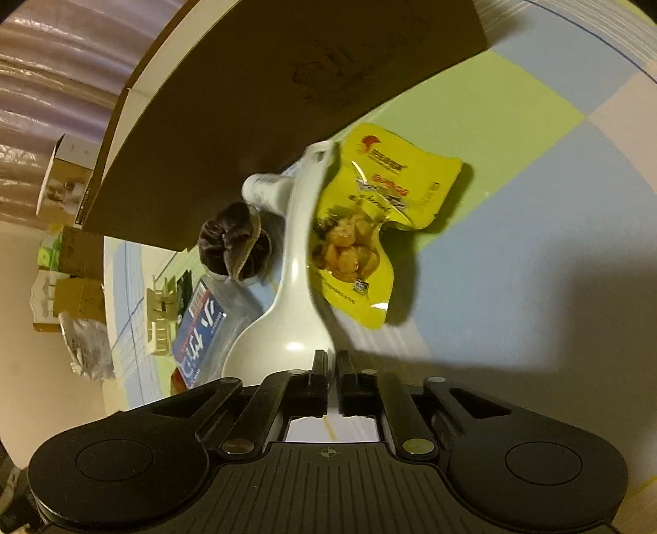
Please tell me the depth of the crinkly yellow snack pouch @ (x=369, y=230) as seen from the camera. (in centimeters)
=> 15.3 cm
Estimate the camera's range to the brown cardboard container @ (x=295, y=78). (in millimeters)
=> 149 mm
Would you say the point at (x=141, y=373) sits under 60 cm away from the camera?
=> yes
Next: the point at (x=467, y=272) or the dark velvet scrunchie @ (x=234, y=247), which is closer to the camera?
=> the point at (x=467, y=272)
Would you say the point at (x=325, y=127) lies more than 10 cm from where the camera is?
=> yes
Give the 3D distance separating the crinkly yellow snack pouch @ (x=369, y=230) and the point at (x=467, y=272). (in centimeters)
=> 5.3 cm
